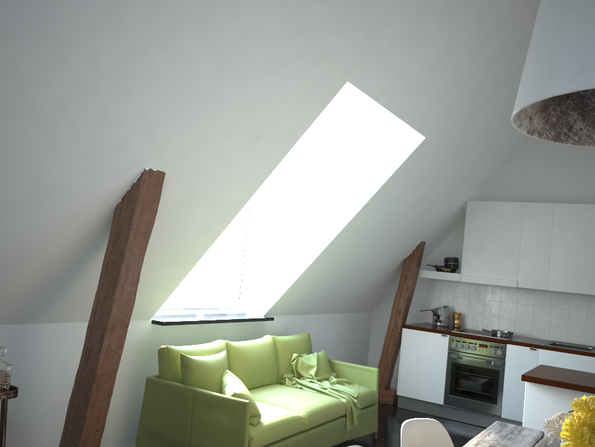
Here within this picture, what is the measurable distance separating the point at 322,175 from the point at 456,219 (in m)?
2.32

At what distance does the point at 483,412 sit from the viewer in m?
5.94

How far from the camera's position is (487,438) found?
253 cm

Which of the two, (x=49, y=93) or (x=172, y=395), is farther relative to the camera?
(x=172, y=395)

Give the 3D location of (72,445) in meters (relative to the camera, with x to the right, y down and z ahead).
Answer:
(-1.19, 1.17, 3.05)

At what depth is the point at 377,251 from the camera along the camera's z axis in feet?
19.6

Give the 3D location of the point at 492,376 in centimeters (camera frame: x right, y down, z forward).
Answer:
(198, 155, 593)

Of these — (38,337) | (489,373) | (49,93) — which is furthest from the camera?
(489,373)

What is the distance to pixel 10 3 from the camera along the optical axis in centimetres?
202

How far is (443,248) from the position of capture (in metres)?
7.11

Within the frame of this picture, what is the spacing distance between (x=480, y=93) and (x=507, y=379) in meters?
2.89

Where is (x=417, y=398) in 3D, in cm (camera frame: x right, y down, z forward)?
(129, 189, 630)

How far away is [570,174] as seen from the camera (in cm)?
647

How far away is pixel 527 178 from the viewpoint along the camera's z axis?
6.70 m

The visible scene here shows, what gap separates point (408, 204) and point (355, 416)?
80.8 inches

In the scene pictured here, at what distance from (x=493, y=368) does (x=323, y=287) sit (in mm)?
1924

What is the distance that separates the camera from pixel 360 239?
18.0 ft

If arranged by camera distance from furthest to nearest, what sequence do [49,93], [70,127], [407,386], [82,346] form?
[407,386]
[82,346]
[70,127]
[49,93]

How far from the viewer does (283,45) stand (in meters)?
2.99

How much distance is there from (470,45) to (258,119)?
1795 millimetres

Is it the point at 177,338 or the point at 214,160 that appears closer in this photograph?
the point at 214,160

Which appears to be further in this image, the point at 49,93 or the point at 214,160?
the point at 214,160

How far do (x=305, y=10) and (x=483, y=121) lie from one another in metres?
2.85
